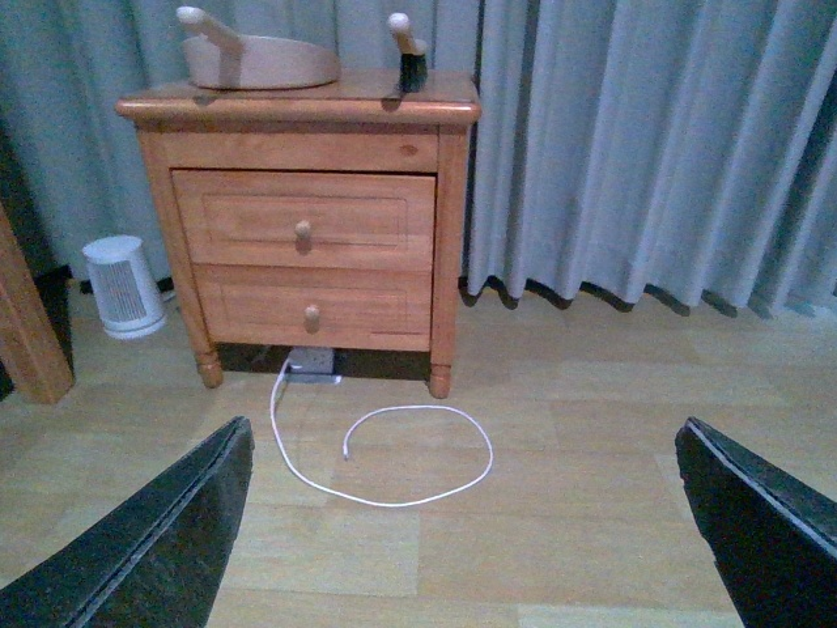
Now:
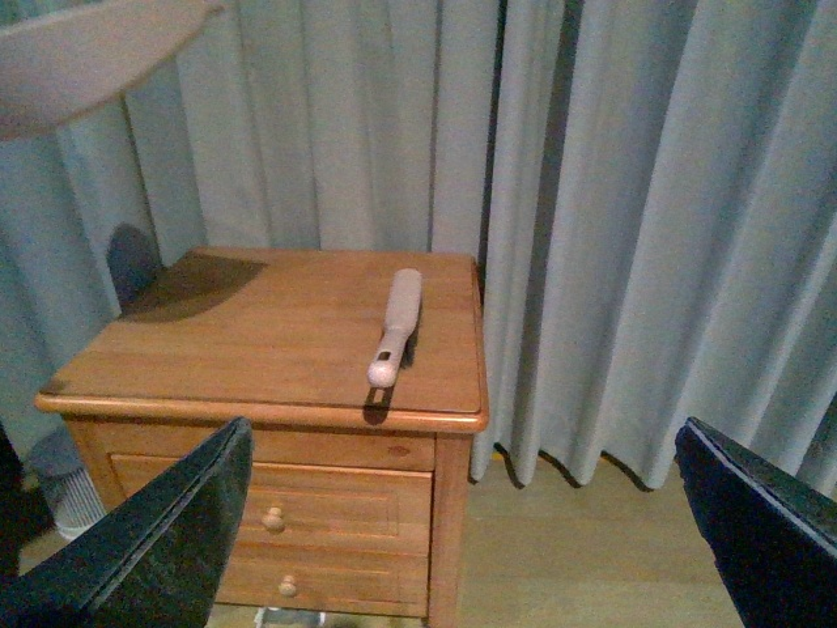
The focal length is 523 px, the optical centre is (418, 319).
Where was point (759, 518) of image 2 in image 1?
on the gripper
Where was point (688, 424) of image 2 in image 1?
on the gripper
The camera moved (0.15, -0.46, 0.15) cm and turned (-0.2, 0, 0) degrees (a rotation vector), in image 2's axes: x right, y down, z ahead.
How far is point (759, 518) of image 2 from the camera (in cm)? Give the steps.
In image 1: it moves with the camera, so can't triangulate
Estimated depth ≈ 7.9 cm
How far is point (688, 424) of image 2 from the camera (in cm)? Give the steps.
In image 1: it moves with the camera, so can't triangulate
Estimated depth ≈ 9.9 cm
